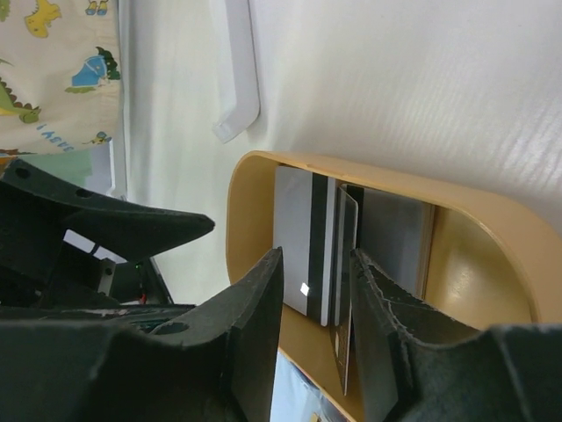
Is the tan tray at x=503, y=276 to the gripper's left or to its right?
Right!
